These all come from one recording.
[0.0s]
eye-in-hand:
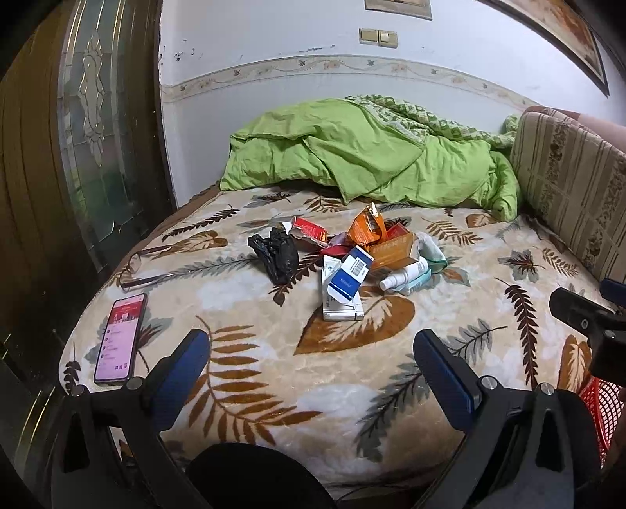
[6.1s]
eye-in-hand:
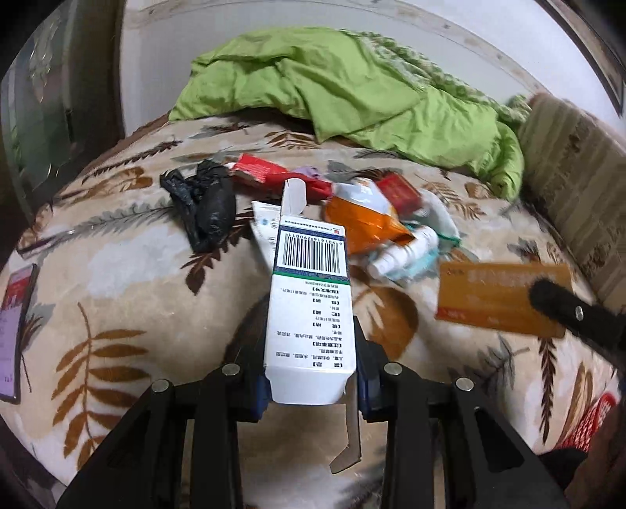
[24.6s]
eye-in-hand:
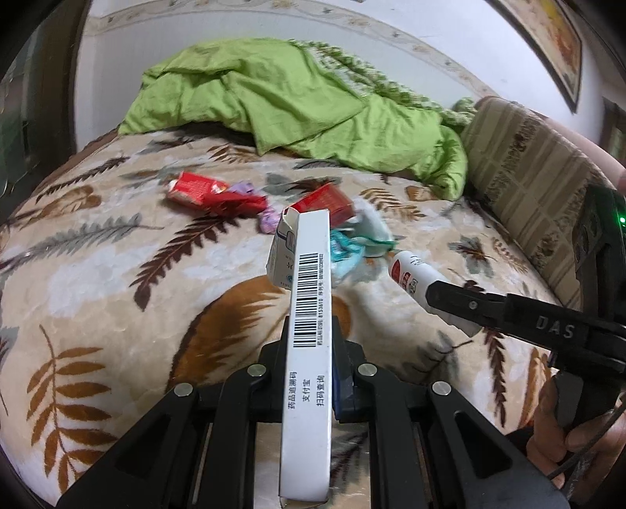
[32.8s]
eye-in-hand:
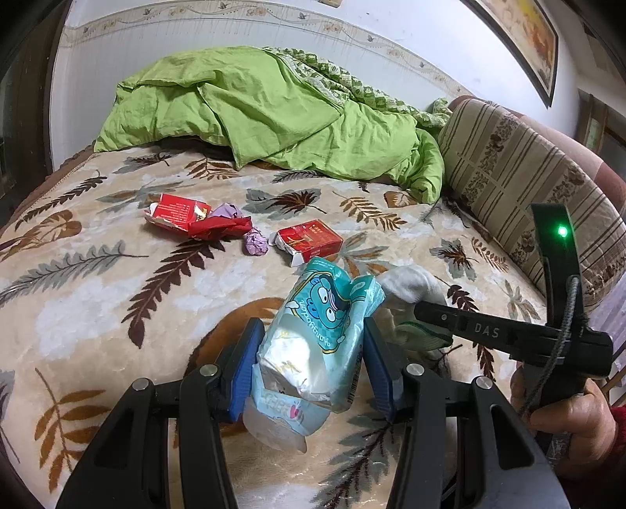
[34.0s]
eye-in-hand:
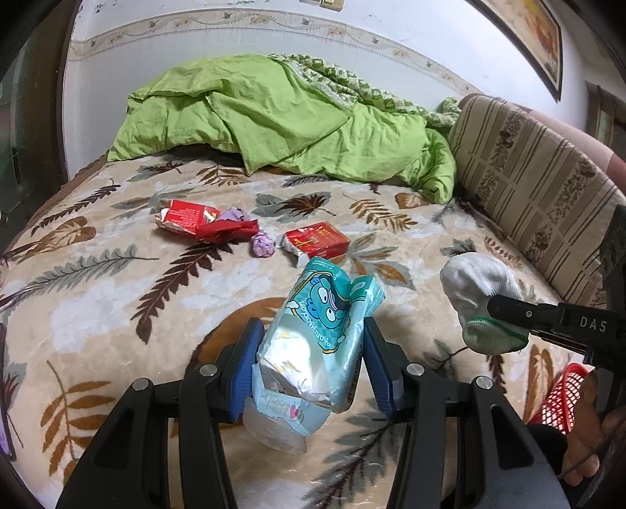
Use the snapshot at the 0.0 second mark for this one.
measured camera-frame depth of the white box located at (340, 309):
0.296 m
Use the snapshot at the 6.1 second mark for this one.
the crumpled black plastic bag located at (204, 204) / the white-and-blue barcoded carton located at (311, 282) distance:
0.153 m
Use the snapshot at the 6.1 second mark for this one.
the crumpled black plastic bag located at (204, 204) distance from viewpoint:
0.201 m
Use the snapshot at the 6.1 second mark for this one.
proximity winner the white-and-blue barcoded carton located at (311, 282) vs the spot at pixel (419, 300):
The white-and-blue barcoded carton located at (311, 282)
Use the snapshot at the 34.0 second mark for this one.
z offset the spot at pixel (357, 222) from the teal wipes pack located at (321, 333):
0.320 m
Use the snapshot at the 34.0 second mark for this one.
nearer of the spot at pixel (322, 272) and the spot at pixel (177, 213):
The spot at pixel (322, 272)
